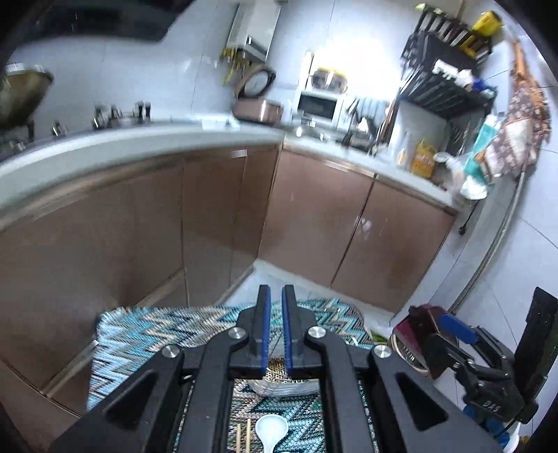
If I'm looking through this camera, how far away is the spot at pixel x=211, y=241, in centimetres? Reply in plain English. The estimated depth of the spot at pixel x=211, y=241 from the camera is 68.0 centimetres.
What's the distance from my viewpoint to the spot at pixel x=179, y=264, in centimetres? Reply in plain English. The spot at pixel x=179, y=264 appears at a camera distance of 55.3 centimetres.
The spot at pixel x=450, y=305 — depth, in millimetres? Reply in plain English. Looking through the camera, the spot at pixel x=450, y=305 is about 666 millimetres away.
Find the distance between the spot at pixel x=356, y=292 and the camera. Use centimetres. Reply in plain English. From the viewpoint of this photo, the spot at pixel x=356, y=292 is 108.1 centimetres away.
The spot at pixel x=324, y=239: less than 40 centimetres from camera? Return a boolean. false
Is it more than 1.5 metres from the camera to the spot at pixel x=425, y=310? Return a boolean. false
